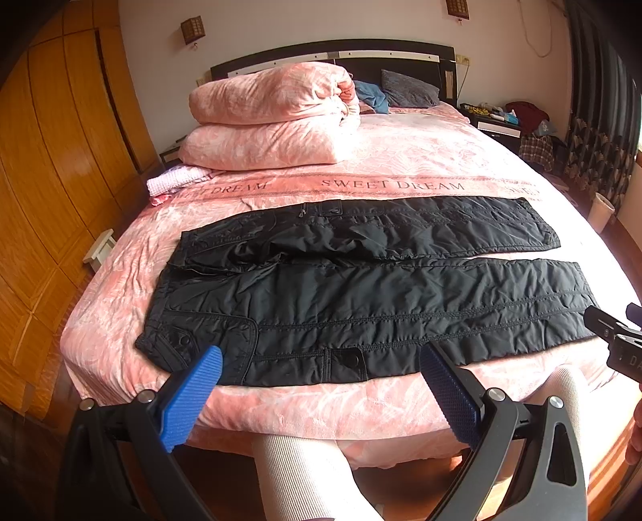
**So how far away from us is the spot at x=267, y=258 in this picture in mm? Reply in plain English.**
The estimated depth of the spot at x=267, y=258 from the camera is 433 millimetres.

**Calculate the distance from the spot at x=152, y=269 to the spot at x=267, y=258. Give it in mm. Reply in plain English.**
The spot at x=152, y=269 and the spot at x=267, y=258 are 328 millimetres apart.

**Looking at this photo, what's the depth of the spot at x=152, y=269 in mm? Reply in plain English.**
The picture puts the spot at x=152, y=269 at a depth of 506 millimetres.

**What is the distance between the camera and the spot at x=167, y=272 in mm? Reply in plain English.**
Relative to the camera, the spot at x=167, y=272 sits at a depth of 459 millimetres.

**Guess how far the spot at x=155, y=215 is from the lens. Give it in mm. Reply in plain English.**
The spot at x=155, y=215 appears at a camera distance of 714 millimetres.

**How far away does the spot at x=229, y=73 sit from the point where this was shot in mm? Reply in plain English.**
The z-distance from the camera to the spot at x=229, y=73 is 1361 millimetres.

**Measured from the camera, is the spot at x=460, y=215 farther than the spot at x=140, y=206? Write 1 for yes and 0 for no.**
0

